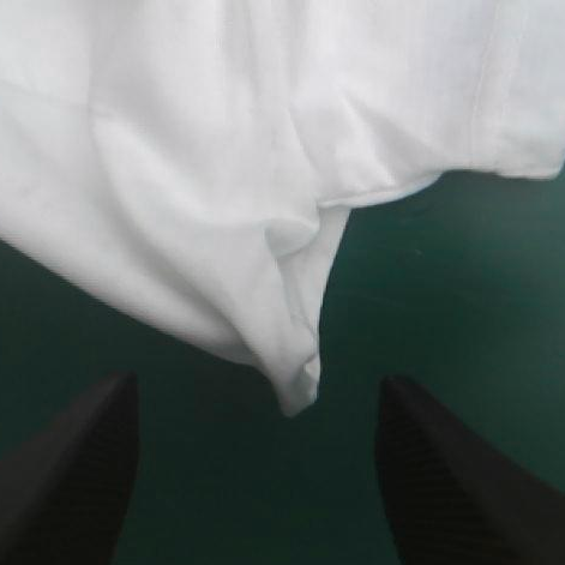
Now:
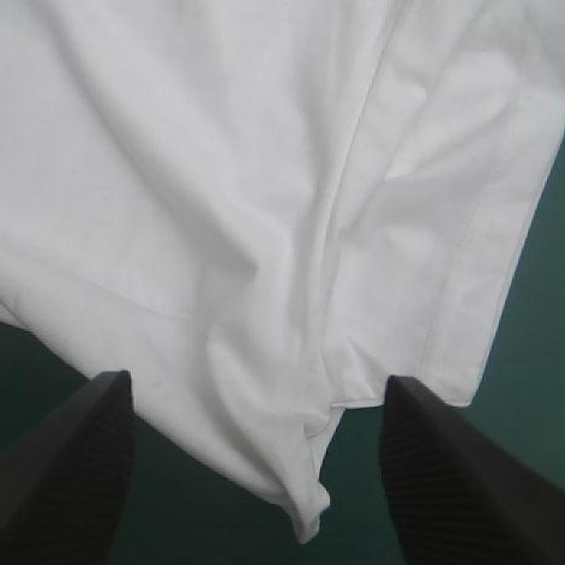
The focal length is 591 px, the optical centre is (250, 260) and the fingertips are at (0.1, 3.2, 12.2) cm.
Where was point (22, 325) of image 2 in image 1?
out of view
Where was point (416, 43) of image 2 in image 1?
out of view
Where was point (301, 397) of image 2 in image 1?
[265, 194]
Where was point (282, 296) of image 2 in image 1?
[211, 20]
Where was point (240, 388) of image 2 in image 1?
[160, 190]
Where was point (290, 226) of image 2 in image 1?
out of view
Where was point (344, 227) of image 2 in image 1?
out of view
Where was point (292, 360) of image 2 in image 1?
[238, 132]
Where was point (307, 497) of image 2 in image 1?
[278, 342]
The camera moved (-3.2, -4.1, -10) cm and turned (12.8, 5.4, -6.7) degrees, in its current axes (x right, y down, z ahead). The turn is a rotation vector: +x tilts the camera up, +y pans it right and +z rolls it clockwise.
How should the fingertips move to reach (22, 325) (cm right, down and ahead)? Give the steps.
In image 1: out of view, so can't triangulate
Depth ≈ 27.5 cm
Right of the camera = (x - centre x) × depth / focal length = (22 - 250) × 27.5 / 591 = -10.6 cm
Down from the camera = (y - centre y) × depth / focal length = (325 - 260) × 27.5 / 591 = 3.0 cm
From the fingertips = (right, down, depth) - fingertips = (-10.6, 3.0, 27.5) - (0.1, 3.2, 12.2) = (-10.7, -0.2, 15.3) cm
If I closed now, would that point be between the fingertips? no
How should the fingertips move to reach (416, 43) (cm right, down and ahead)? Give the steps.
In image 1: out of view, so can't triangulate
Depth ≈ 25.1 cm
Right of the camera = (x - centre x) × depth / focal length = (416 - 250) × 25.1 / 591 = 7.1 cm
Down from the camera = (y - centre y) × depth / focal length = (43 - 260) × 25.1 / 591 = -9.2 cm
From the fingertips = (right, down, depth) - fingertips = (7.1, -9.2, 25.1) - (0.1, 3.2, 12.2) = (7.0, -12.4, 12.9) cm
If I closed now, would that point be between the fingertips? no
